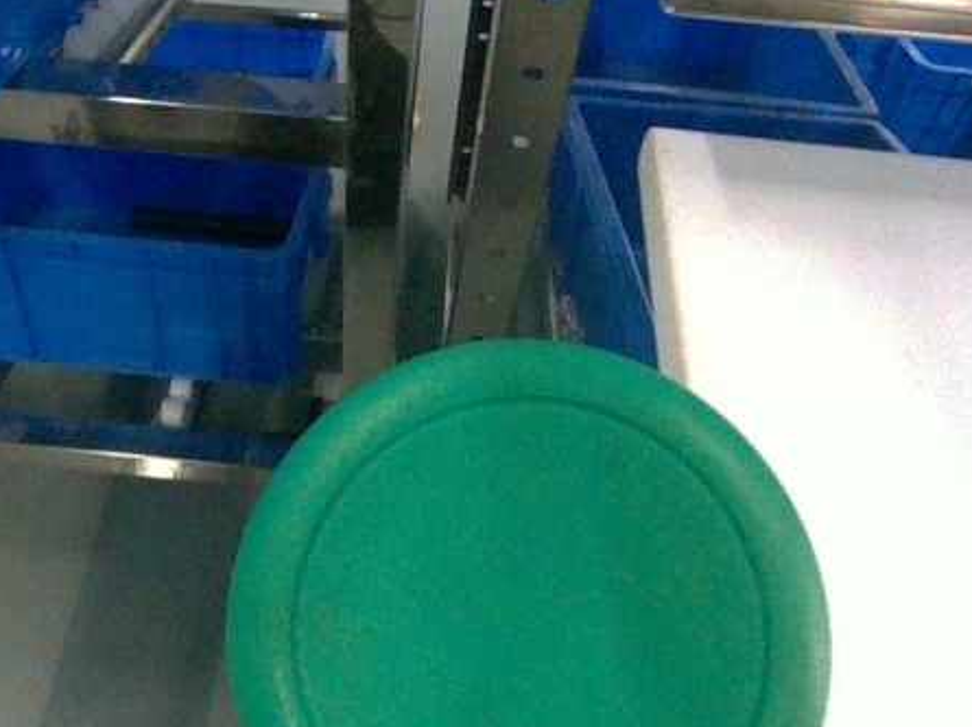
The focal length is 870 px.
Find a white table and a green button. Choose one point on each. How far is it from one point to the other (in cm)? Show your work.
White table: at (903, 501), depth ≈ 33.1 cm
Green button: at (527, 638), depth ≈ 6.5 cm
Difference across the image ≈ 18.5 cm
Depth difference = 33.1 - 6.5 = 26.6 cm
Distance = sqrt(difference across the image^2 + depth difference^2) = sqrt(18.5^2 + 26.6^2) = 32.4 cm
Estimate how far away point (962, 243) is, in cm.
44.1
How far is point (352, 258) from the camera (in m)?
0.610
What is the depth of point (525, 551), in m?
0.066
